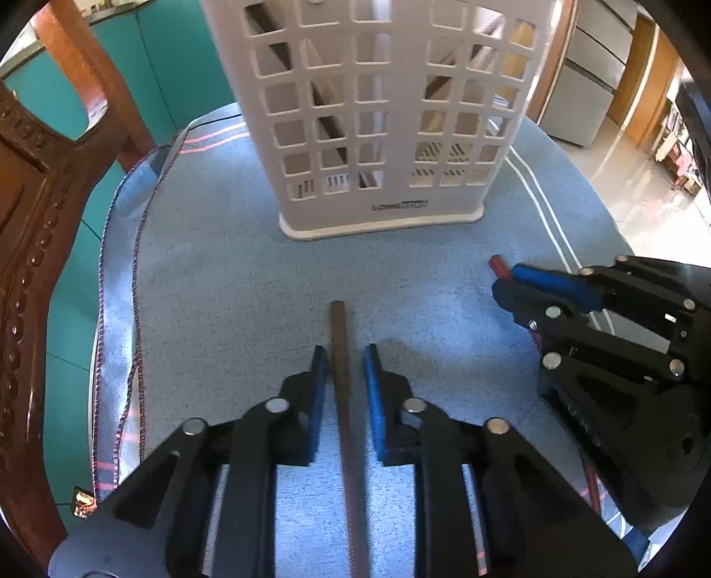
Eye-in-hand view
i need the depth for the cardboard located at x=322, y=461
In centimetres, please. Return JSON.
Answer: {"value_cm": null}
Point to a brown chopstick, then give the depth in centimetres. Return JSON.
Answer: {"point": [340, 331], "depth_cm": 12.2}
